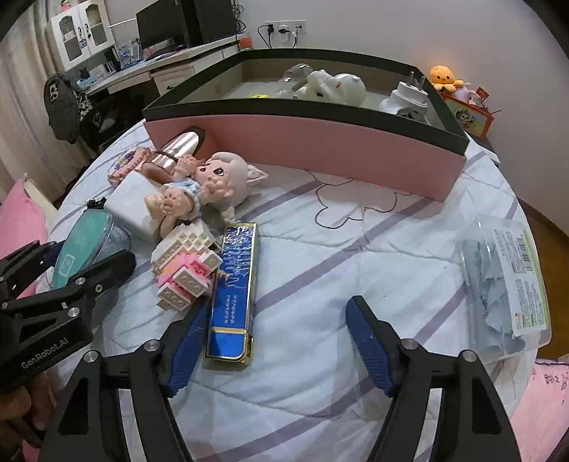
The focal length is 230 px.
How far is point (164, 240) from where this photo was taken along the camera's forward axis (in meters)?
0.12

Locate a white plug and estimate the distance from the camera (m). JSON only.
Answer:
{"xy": [409, 95], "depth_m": 0.161}

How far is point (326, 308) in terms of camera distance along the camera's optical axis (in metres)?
0.12

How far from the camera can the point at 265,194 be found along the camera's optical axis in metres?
0.17

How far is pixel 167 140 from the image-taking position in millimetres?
195

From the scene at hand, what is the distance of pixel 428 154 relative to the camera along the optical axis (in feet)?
0.43

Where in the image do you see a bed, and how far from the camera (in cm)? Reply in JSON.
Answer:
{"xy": [320, 358], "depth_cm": 9.9}

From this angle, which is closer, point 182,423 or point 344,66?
point 182,423

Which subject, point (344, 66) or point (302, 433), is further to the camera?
point (344, 66)

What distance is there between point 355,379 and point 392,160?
141mm

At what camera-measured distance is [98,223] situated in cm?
11.8

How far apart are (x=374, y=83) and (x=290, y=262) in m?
0.31

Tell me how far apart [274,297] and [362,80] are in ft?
1.10

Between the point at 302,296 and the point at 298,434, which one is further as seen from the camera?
the point at 302,296

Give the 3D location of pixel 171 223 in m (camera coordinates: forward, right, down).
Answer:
(0.122, -0.066, -0.005)

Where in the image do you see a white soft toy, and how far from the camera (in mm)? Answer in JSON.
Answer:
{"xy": [335, 85], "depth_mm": 187}

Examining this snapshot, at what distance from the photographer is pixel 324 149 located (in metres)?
0.16

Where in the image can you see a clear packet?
[506,280]

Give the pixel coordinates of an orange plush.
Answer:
(446,76)

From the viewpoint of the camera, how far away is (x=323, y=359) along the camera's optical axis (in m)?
0.10

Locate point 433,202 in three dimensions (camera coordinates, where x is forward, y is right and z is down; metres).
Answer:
(0.152, 0.117, -0.024)

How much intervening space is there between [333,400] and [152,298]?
0.12 m
